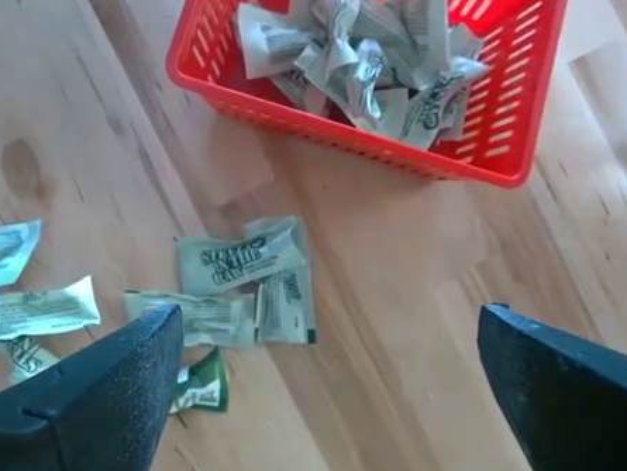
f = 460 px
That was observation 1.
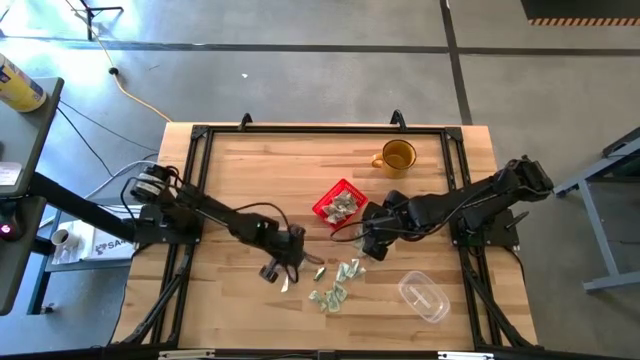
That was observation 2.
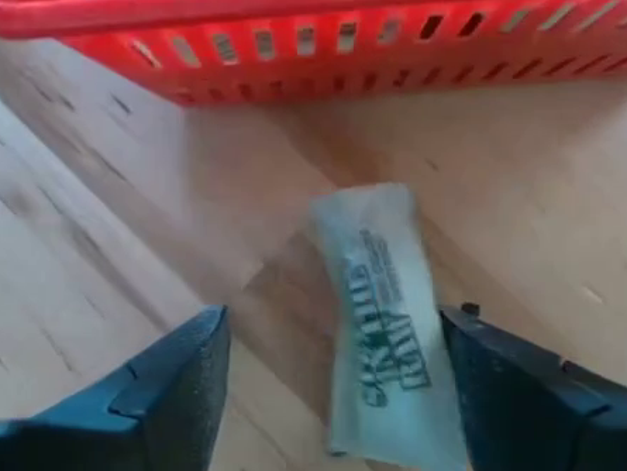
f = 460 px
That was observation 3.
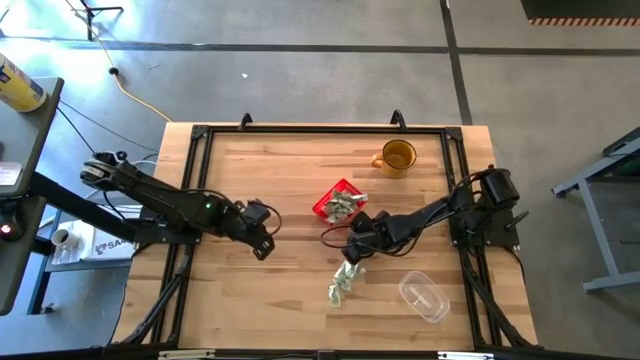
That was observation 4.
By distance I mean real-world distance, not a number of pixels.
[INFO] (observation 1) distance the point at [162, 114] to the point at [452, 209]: 16 cm
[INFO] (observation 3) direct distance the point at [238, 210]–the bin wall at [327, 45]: 5 cm
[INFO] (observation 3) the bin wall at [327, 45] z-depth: 8 cm
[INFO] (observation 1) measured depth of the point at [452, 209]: 25 cm
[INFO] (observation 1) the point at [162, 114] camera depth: 23 cm
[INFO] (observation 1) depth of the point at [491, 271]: 25 cm
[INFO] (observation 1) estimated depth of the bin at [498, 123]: 22 cm
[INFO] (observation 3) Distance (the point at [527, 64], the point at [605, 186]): 4 cm
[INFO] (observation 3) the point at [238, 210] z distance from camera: 12 cm
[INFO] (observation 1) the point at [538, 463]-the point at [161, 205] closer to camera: the point at [538, 463]
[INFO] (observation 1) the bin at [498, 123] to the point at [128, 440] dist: 20 cm
